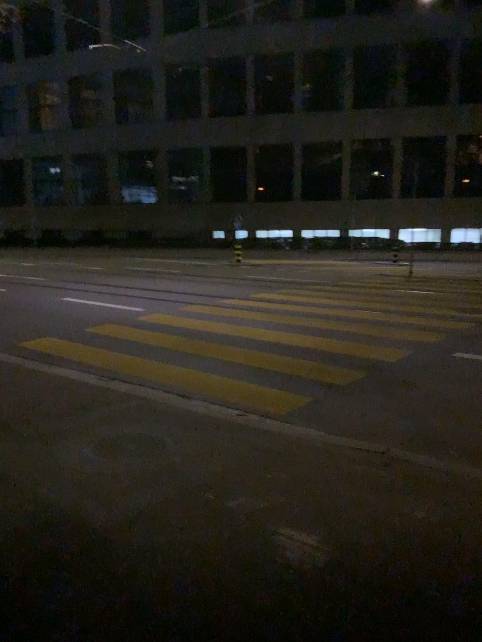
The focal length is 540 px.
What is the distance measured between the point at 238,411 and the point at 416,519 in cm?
221

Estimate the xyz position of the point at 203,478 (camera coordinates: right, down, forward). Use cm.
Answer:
(-23, 102, 332)

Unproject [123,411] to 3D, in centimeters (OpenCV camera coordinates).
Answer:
(-103, 86, 472)

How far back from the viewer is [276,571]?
2.37 metres

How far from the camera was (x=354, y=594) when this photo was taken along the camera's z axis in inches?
86.6

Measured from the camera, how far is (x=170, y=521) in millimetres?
2818

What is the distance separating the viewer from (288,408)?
4781mm

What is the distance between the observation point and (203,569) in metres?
2.40

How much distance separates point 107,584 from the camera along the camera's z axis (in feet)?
7.56

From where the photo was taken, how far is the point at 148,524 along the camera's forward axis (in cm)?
280

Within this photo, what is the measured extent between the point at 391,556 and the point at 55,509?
1.79 m

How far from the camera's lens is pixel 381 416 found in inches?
176

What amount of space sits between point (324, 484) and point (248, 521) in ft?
2.02

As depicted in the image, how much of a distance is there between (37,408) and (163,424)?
3.85 feet

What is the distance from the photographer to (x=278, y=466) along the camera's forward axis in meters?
3.49

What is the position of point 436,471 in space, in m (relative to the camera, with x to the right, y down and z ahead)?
(1.22, 0.98, 3.32)
